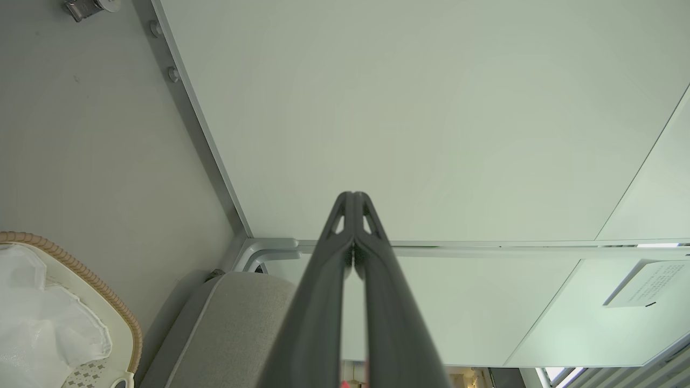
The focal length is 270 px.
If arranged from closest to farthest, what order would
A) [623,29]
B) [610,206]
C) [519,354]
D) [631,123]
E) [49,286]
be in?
[49,286], [623,29], [631,123], [610,206], [519,354]

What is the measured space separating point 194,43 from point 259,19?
0.15m

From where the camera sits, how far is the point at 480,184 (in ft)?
2.25

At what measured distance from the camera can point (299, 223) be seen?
85.3 cm

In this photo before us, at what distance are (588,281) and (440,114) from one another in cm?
79.4

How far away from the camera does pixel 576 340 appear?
1.05m

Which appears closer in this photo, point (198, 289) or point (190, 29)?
point (190, 29)

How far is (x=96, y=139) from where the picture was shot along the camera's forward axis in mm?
427

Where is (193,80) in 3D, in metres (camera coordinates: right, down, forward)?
(-0.342, -0.242, 0.597)

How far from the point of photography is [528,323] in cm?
100.8

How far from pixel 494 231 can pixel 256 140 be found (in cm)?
72.0

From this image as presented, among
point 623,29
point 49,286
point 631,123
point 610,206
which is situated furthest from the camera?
point 610,206

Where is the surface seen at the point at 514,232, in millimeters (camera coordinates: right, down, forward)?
(501, 135, 769)

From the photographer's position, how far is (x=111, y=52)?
1.453ft

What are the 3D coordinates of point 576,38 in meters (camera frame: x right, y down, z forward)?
(0.420, -0.268, 0.455)

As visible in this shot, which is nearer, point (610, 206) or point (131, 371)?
point (131, 371)

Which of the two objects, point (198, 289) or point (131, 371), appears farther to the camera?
point (198, 289)

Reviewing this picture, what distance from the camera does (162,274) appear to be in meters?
0.57

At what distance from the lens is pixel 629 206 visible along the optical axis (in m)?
0.66

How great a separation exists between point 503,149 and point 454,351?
3.362 ft

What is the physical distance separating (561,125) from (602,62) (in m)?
0.13

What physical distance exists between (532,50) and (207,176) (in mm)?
806

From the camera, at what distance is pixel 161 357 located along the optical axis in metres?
0.52
